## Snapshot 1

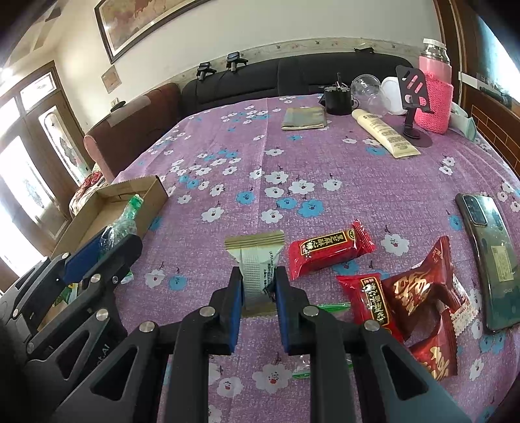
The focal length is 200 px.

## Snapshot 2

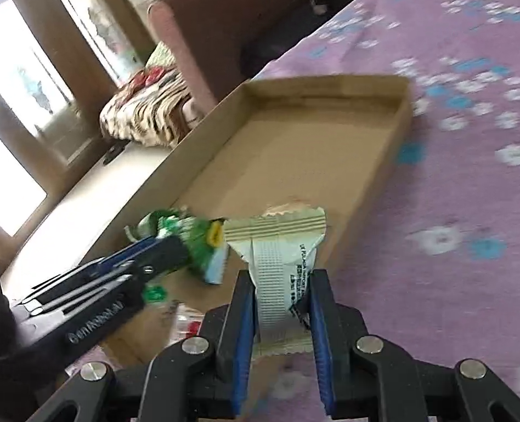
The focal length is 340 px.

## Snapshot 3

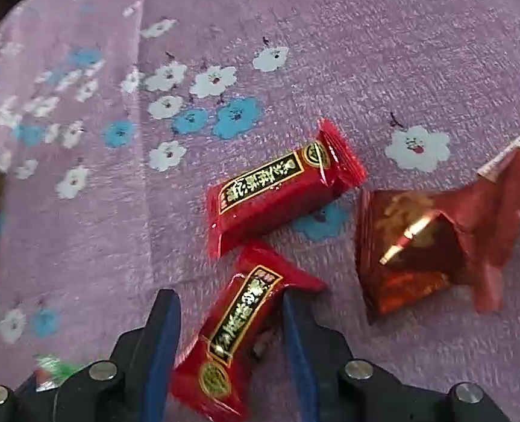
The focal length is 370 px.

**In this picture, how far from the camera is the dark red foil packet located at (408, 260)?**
The camera is 0.107 m from the dark red foil packet located at (408, 260).

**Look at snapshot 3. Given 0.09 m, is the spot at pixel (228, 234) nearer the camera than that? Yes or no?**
no

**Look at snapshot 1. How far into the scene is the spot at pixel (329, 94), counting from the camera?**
0.324 m, roughly.

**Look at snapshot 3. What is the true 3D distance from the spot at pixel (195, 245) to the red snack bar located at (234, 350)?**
About 0.056 m, straight-line.

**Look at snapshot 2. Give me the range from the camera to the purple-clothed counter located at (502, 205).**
It's roughly 0.182 m from the lens.

